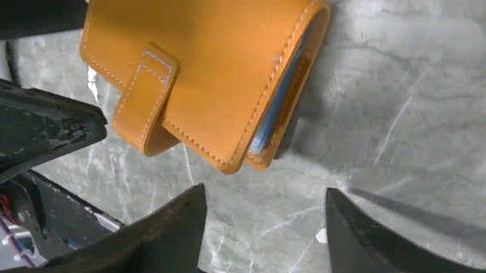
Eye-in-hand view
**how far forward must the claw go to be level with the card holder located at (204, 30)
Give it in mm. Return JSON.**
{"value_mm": 39}

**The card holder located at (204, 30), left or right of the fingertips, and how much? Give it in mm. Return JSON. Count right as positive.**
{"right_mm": -22}

